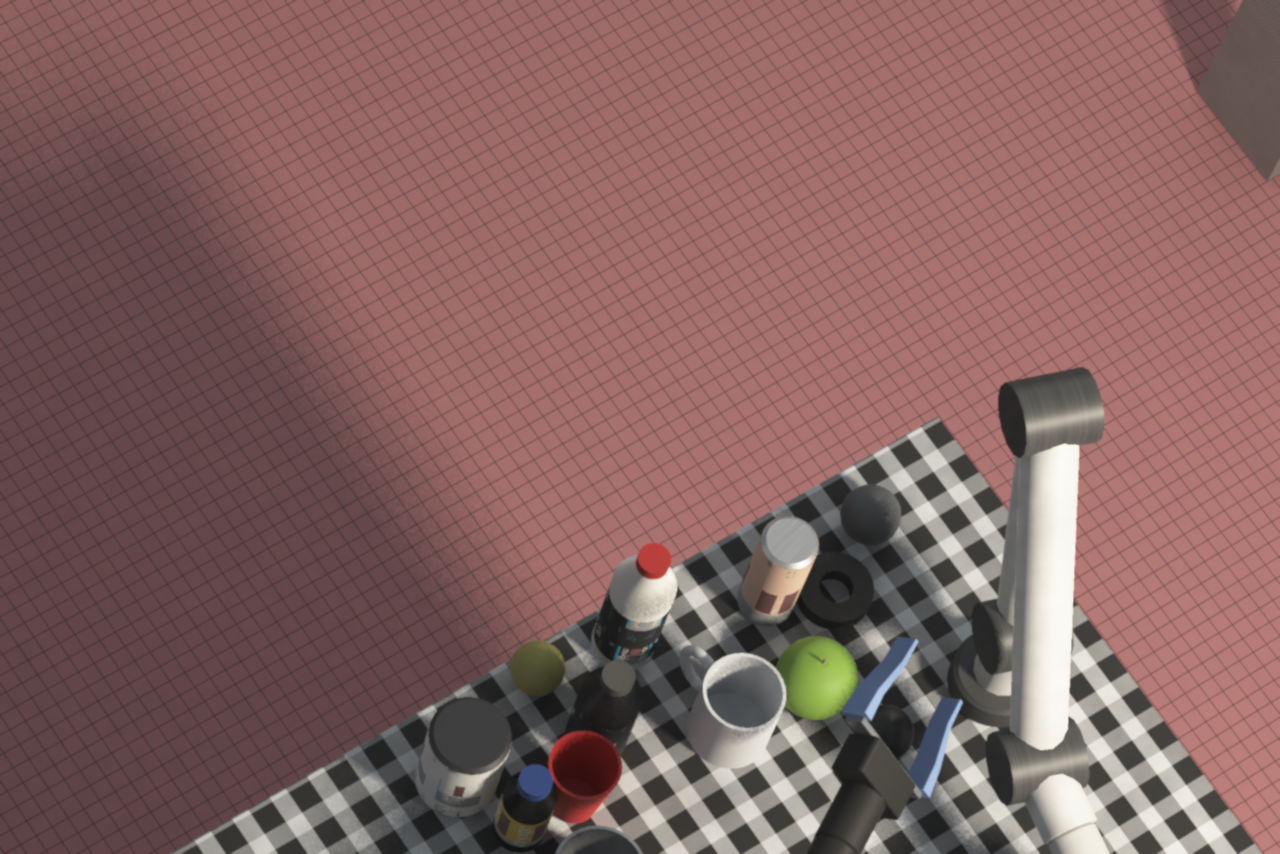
is the ball at x=537, y=668 closer than 2 metres to the camera
Reply YES or NO. Answer: NO
How far is the bottle at x=525, y=809 from where the picture was taken? Use m. Answer: 4.57
What's the distance to the can at x=777, y=570 from the camera position? Use m. Answer: 4.67
what's the gap in depth from the point at x=611, y=711 to the point at x=316, y=399
Use m. Answer: 1.22
Camera-to-point at x=575, y=789 range? Use m. Answer: 4.68
